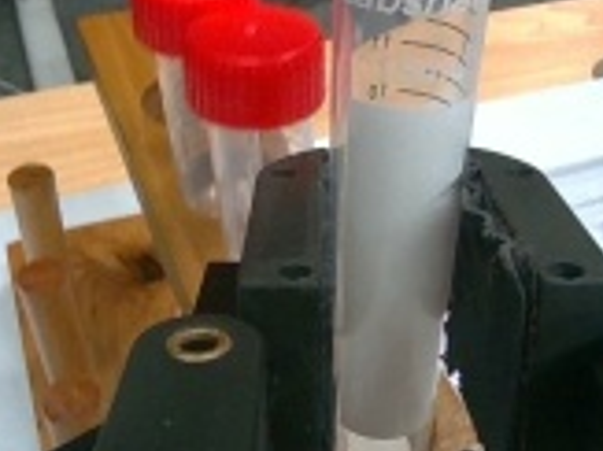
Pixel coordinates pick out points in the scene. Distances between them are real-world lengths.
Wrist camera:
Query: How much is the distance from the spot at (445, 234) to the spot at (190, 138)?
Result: 2.7 in
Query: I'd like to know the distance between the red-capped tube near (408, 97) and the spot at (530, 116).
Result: 10.9 in
